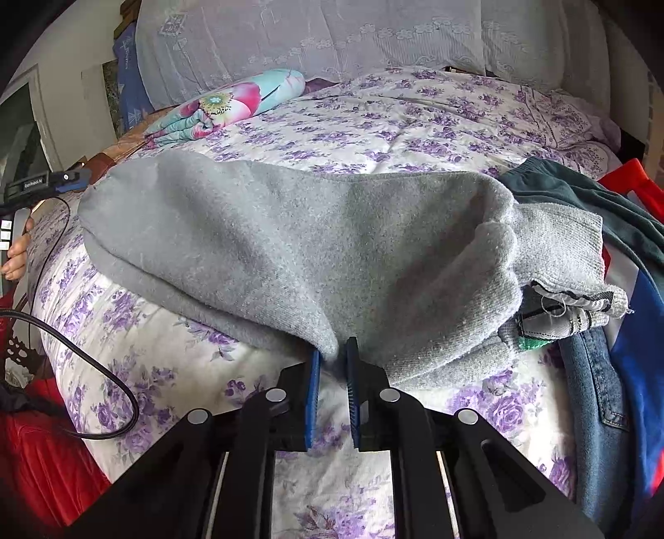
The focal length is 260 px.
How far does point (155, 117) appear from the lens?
70.1cm

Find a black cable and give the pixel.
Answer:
[94,363]

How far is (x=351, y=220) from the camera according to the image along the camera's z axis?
0.583ft

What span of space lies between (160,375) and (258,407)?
0.320 feet

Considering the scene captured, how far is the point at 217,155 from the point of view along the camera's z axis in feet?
1.302

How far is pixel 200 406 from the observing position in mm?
111

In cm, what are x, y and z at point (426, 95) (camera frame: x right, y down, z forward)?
(22.2, -44.6, 46.1)

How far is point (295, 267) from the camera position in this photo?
157 millimetres

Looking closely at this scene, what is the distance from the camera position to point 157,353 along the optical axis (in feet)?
0.428

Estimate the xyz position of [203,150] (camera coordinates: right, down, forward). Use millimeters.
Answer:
(-269, -275, 432)

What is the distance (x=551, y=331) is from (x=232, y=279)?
0.574 ft

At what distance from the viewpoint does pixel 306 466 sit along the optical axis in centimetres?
9.0

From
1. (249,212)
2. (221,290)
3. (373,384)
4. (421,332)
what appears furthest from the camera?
(249,212)

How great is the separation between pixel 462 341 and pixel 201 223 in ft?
0.599

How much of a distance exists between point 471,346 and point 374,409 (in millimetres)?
53

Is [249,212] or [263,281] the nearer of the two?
[263,281]

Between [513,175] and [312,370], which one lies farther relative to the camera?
[513,175]

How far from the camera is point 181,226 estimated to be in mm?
177
